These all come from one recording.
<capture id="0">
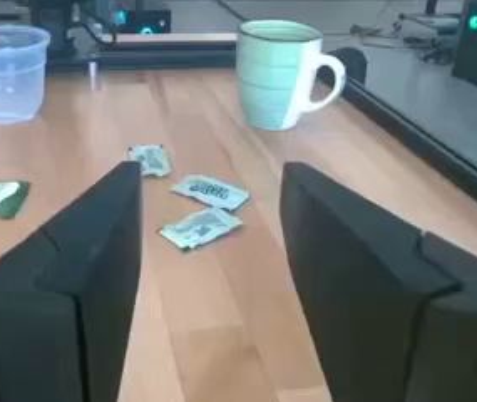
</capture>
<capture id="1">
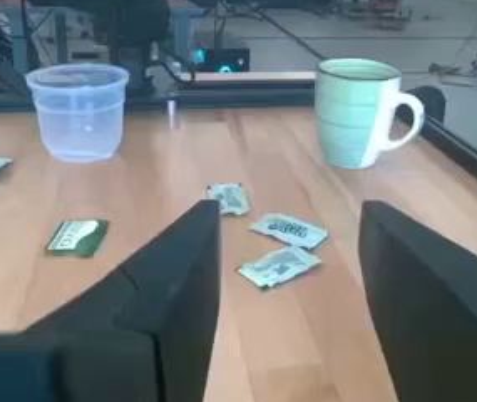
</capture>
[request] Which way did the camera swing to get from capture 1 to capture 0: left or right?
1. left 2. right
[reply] 2
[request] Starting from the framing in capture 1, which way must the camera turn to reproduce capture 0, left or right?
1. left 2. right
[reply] 2
